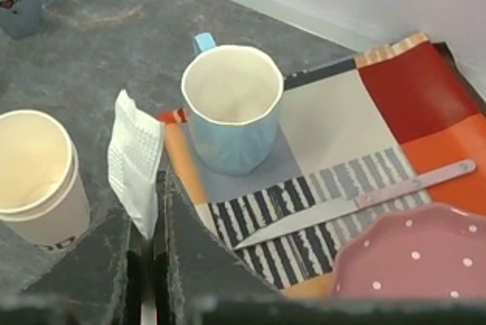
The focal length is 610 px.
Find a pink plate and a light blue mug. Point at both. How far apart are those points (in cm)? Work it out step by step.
Pink plate: at (437, 251), depth ≈ 50.6 cm
Light blue mug: at (233, 83), depth ≈ 55.0 cm
Difference in the image plane ≈ 21.8 cm
Depth difference = 55.0 − 50.6 = 4.4 cm
Straight-line distance = √(difference in the image plane² + depth difference²) = √(21.8² + 4.4²) = 22.2 cm
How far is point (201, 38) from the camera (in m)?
0.548
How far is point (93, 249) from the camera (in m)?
0.098
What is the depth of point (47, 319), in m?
0.035
